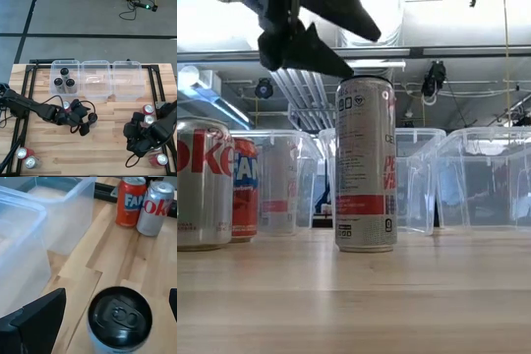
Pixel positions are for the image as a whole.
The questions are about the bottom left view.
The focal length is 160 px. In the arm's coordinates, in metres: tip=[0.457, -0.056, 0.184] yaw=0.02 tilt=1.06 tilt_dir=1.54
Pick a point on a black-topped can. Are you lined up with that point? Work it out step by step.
Black-topped can: pixel (119, 319)
Spot straight below the gripper: (113, 311)
Gap right in the image ≈ 0.005 m
Gap up in the image ≈ -0.007 m
Image right, in the arm's axes = (cos(yaw), sin(yaw)) = (cos(0.02), sin(0.02)) = (1.000, 0.020)
Image up, in the arm's axes = (-sin(yaw), cos(yaw)) = (-0.020, 1.000)
Move = gap right * image right + gap up * image up = 0.005 * (1.000, 0.020) + (-0.007) * (-0.020, 1.000) = (0.005, -0.007) m
New position = tip + move = (0.457, -0.056) + (0.005, -0.007) = (0.462, -0.063) m
Distance to move = sqrt(0.005^2 + (-0.007)^2) = 0.009 m
Lined up (within 0.02 m)? 0.009 < 0.02, so yes
